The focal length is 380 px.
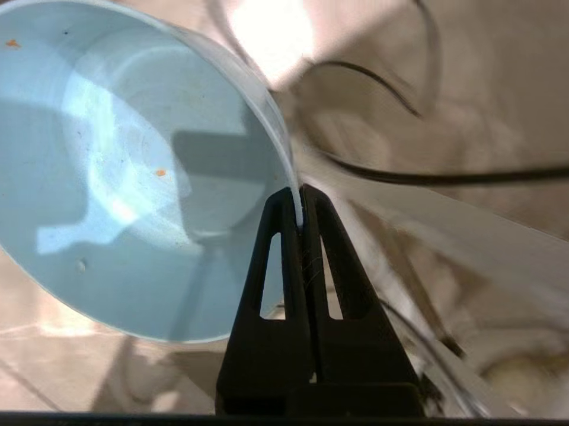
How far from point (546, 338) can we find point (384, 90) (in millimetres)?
684

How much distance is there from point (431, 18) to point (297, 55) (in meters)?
0.219

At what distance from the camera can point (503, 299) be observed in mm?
808

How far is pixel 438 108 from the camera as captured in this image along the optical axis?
0.627 meters

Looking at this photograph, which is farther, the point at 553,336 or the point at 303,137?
the point at 553,336

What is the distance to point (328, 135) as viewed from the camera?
58.6cm

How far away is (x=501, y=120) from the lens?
669 mm

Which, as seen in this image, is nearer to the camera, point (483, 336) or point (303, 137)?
point (303, 137)

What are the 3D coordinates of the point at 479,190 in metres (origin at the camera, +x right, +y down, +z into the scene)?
(0.349, -0.040, 0.697)

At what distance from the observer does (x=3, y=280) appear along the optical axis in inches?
19.64

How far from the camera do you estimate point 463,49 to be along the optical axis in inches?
24.08

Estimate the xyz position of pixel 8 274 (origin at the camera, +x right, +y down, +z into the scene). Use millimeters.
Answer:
(-383, 86, 499)

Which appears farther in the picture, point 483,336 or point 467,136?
point 483,336

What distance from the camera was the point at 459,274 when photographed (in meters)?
0.753

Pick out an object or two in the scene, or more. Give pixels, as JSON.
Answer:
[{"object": "dish", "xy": [80, 177]}]

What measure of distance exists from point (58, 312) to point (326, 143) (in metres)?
0.470

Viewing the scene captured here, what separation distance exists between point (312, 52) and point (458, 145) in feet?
0.985

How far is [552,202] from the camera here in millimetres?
759
